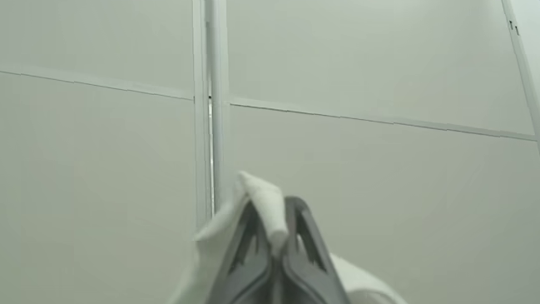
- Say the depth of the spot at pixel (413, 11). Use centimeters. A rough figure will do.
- I'd estimate 120 cm.
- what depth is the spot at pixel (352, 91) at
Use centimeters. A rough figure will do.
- It's about 101 cm away.
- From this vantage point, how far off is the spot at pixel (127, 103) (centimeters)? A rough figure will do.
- 79 cm from the camera.
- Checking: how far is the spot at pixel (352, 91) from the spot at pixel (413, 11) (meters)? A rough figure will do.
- Estimated: 0.39 m.
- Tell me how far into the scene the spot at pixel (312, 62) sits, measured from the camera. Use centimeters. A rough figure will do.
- It's about 99 cm away.
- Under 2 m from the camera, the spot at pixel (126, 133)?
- Yep.
